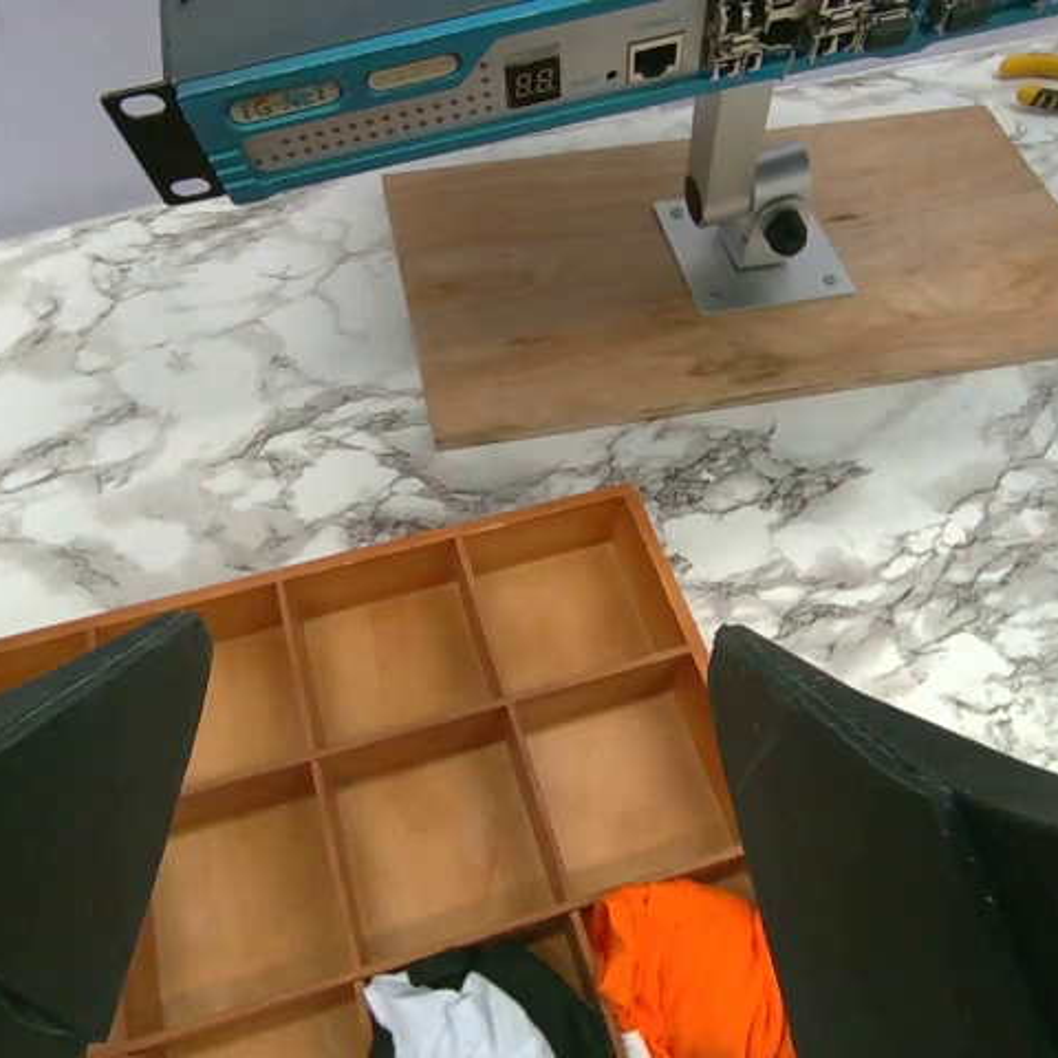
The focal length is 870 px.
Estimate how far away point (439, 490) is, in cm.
47.1
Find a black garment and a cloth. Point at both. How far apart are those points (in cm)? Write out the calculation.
Black garment: pixel (532, 975), depth ≈ 31.7 cm
Cloth: pixel (444, 981), depth ≈ 31.4 cm
Difference across the image ≈ 3.2 cm
Depth difference = 31.7 - 31.4 = 0.3 cm
Distance = √(difference across the image² + depth difference²) = √(3.2² + 0.3²) = 3.2 cm
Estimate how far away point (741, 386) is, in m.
0.492
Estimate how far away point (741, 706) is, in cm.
12.9
